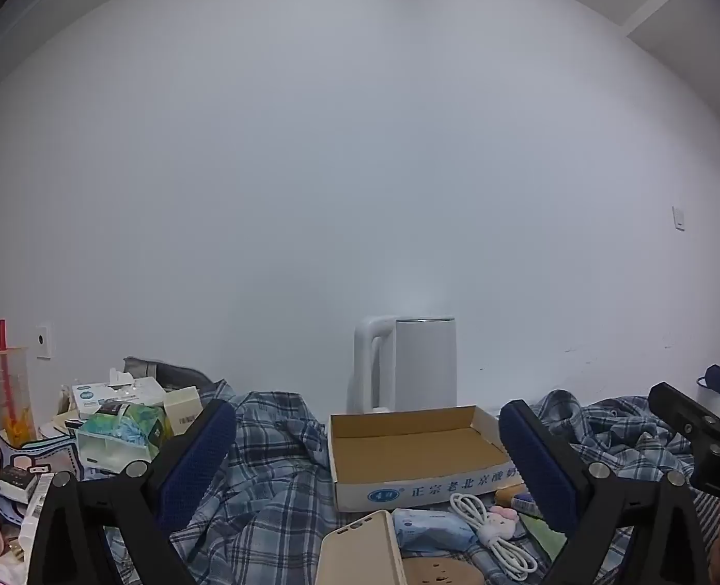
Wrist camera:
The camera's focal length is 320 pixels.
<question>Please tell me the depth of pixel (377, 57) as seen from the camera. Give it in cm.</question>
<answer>Maybe 63.3 centimeters.</answer>
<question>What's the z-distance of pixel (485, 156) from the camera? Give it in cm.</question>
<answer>Depth: 64.1 centimeters.</answer>
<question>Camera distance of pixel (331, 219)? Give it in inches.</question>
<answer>About 24.0 inches.</answer>
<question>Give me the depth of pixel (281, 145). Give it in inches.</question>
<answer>Close to 23.9 inches.</answer>
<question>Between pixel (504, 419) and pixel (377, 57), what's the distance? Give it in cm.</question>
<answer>82.8 centimeters or so.</answer>
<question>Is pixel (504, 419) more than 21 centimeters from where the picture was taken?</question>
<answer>no</answer>
